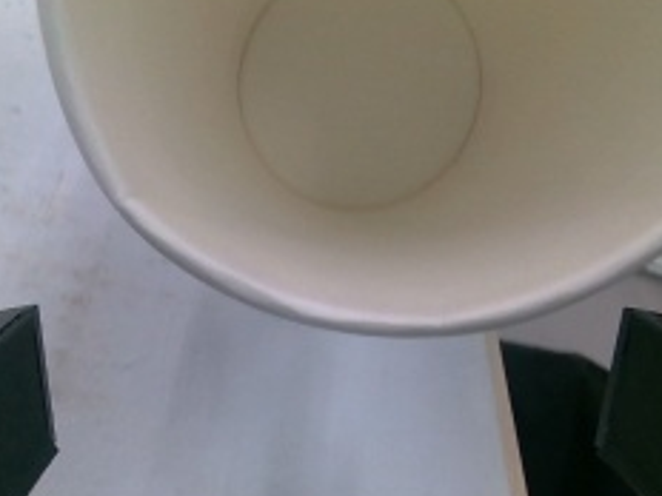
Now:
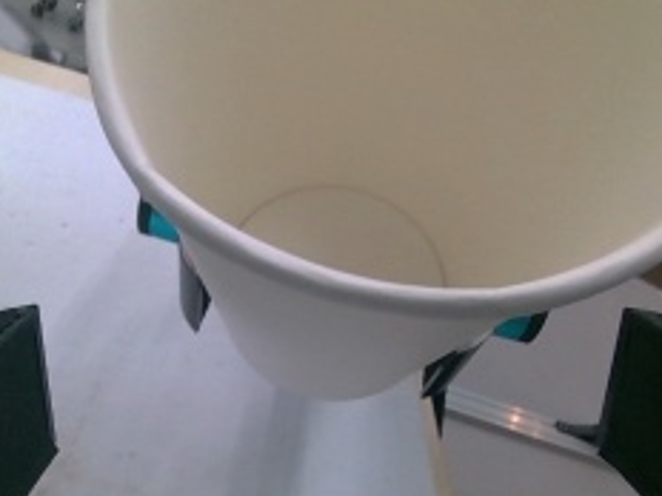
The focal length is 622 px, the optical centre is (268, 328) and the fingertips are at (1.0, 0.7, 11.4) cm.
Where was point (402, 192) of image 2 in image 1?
out of view
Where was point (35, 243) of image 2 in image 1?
[36, 36]
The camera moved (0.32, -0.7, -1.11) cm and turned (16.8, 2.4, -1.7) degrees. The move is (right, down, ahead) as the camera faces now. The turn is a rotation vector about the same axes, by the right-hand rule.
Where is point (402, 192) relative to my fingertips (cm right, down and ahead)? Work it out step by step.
Match in image 1: out of view, so can't triangulate
Depth ≈ 13.4 cm
Right of the camera = (x − centre x) × depth ÷ focal length = (402 − 268) × 13.4 ÷ 622 = 2.9 cm
Down from the camera = (y − centre y) × depth ÷ focal length = (192 − 328) × 13.4 ÷ 622 = -2.9 cm
From the fingertips = (right, down, depth) − fingertips = (2.9, -2.9, 13.4) − (1.0, 0.7, 11.4) = (1.9, -3.6, 2.0) cm
Between the fingers? no
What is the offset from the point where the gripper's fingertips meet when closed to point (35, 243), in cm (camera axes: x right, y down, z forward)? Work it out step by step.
Match in image 1: (36, 36)
Lens distortion: small, but the parallax is too slight for a reliable depth
Depth ≈ 31.3 cm
Right of the camera = (x − centre x) × depth ÷ focal length = (35 − 268) × 31.3 ÷ 622 = -11.7 cm
Down from the camera = (y − centre y) × depth ÷ focal length = (243 − 328) × 31.3 ÷ 622 = -4.3 cm
From the fingertips = (right, down, depth) − fingertips = (-11.7, -4.3, 31.3) − (1.0, 0.7, 11.4) = (-12.7, -5.0, 19.9) cm
Between the fingers? no
